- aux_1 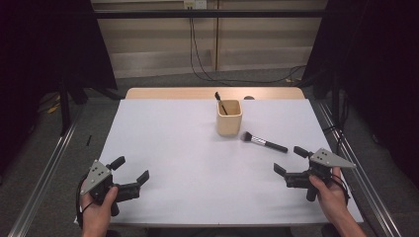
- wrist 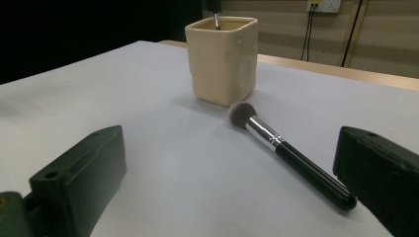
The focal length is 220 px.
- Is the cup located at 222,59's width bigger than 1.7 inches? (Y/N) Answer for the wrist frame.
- Y
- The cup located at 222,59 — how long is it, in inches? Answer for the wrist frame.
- 5.4 inches
